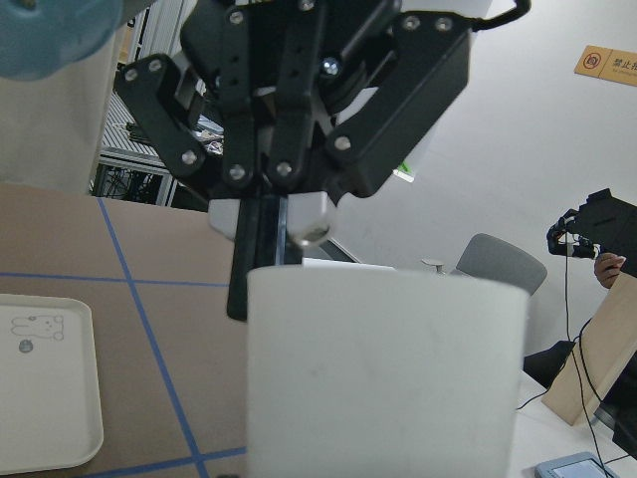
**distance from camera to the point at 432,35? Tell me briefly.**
In camera coordinates, the point at 432,35 has a depth of 6.2 in.

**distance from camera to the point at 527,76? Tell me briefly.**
In camera coordinates, the point at 527,76 has a depth of 108.0 in.

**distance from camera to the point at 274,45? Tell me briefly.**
In camera coordinates, the point at 274,45 has a depth of 6.7 in.

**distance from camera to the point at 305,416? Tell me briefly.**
In camera coordinates, the point at 305,416 has a depth of 4.1 in.

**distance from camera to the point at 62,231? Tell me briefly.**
In camera coordinates, the point at 62,231 has a depth of 36.1 in.

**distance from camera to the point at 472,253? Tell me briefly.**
In camera coordinates, the point at 472,253 has a depth of 102.5 in.

